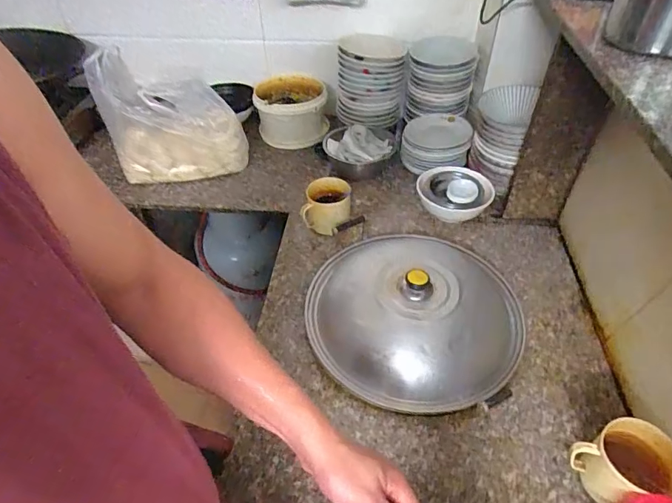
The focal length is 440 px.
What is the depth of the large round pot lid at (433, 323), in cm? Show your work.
Opposite edges: (304, 324), (525, 324)
True span ≈ 40.3 cm
Span in the image = 525 − 304 = 221 px
Distance = focal length × true span / span in the image = 440 × 40.3 / 221 = 80.2 cm
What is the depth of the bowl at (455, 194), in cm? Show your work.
Opposite edges: (417, 194), (495, 194)
True span ≈ 18.4 cm
Span in the image = 495 − 417 = 78 px
Distance = focal length × true span / span in the image = 440 × 18.4 / 78 = 103.8 cm
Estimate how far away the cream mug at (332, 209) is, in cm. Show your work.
Opposite edges: (326, 176), (326, 235)
True span ≈ 13.3 cm
Span in the image = 235 − 176 = 59 px
Distance = focal length × true span / span in the image = 440 × 13.3 / 59 = 99.2 cm
